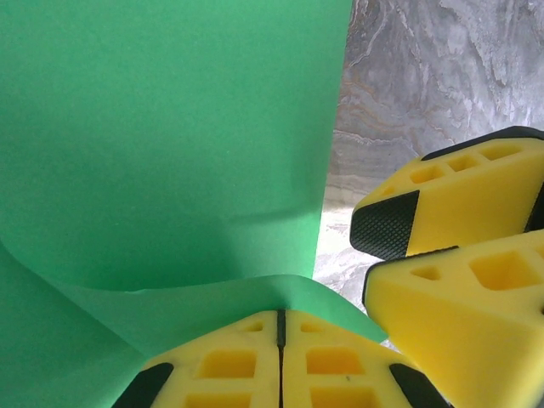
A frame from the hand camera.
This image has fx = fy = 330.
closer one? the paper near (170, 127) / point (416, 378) point (416, 378)
